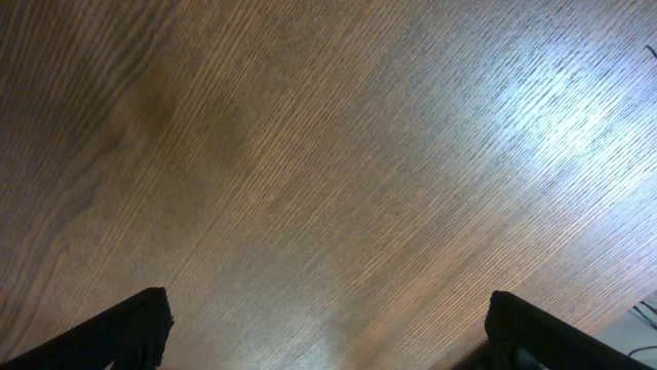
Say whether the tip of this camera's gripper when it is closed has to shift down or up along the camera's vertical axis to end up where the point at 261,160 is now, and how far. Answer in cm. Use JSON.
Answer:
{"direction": "up", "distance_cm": 4.9}

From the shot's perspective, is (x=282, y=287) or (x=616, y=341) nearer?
(x=282, y=287)

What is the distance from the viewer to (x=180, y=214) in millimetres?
223

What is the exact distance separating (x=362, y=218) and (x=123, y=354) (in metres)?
0.168

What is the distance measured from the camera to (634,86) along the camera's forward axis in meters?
0.193

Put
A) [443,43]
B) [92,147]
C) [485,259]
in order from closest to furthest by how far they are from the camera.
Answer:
[443,43] < [92,147] < [485,259]

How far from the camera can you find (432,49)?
0.605ft

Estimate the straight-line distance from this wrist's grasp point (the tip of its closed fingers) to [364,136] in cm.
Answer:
12.9

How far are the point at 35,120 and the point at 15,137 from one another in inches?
0.72

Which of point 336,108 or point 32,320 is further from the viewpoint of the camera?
point 32,320

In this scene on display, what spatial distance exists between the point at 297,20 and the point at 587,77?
0.555 ft

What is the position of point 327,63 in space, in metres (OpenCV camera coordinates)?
(0.001, -0.067, 0.186)

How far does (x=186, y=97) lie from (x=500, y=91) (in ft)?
0.601

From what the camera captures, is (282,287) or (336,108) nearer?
(336,108)

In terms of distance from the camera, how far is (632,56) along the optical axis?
0.186 metres

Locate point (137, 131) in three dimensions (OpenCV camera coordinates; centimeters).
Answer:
(-11.4, -3.2, 20.1)

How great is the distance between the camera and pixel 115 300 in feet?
0.829

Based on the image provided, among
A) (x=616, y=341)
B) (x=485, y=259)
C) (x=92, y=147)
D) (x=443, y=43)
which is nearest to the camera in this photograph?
(x=443, y=43)

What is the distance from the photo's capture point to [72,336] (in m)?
0.065

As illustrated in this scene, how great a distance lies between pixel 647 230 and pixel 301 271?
0.807ft

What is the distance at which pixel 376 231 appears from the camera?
0.758ft

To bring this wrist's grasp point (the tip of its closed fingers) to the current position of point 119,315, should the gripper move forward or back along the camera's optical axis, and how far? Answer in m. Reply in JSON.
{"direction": "back", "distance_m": 0.021}

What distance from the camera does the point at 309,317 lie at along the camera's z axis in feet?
0.860

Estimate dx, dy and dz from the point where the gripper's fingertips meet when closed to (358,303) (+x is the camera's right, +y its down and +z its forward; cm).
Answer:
(2.6, 5.8, 16.2)

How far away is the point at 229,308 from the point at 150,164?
0.408 ft

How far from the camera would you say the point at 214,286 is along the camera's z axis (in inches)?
9.78

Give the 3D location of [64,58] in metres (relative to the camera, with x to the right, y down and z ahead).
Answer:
(-0.146, -0.070, 0.184)
